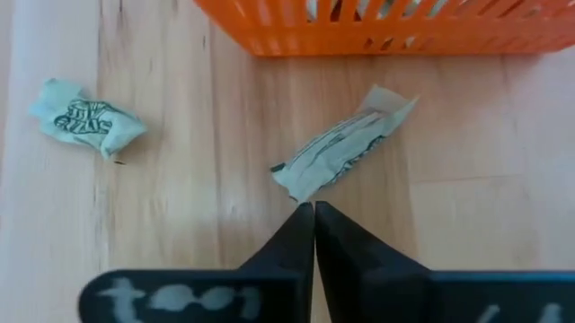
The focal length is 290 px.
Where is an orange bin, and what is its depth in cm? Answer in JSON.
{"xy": [539, 36], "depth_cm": 9.7}
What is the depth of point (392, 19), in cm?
8.6
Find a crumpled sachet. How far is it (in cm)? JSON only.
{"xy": [346, 153], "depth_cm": 11.4}
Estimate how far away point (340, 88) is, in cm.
12.2
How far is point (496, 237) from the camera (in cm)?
10.9
